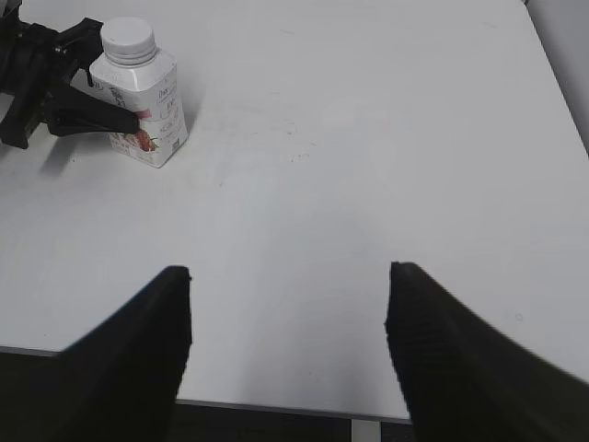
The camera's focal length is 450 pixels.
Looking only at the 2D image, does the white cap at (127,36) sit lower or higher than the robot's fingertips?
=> higher
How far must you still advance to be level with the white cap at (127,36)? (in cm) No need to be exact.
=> 29 centimeters
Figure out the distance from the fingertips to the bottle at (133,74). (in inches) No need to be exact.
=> 12 inches
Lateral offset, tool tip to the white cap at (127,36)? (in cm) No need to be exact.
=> 12 centimeters to the left
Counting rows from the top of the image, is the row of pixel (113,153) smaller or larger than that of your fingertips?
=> smaller
